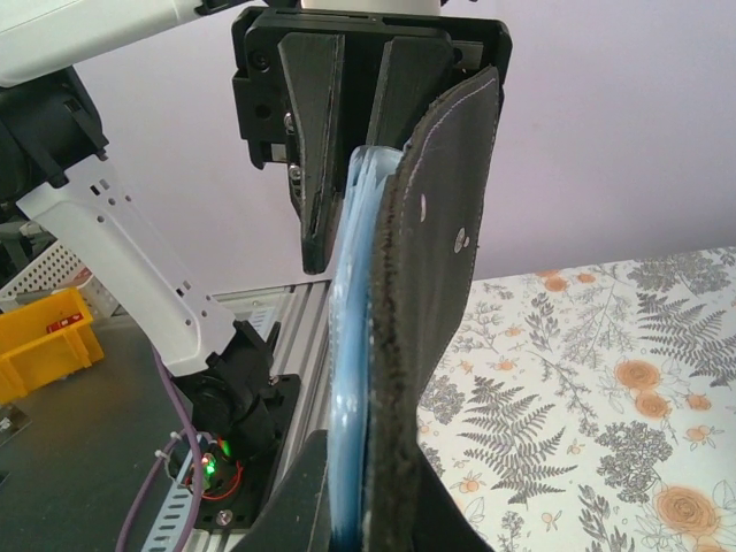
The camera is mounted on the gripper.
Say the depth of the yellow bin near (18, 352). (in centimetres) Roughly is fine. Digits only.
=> 67
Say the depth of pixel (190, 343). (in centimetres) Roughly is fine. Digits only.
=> 42
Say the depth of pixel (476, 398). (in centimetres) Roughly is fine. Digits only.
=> 53
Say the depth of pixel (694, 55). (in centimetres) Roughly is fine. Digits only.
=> 56
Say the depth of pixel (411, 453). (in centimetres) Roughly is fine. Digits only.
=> 7
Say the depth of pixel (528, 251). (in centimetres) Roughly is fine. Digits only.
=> 72
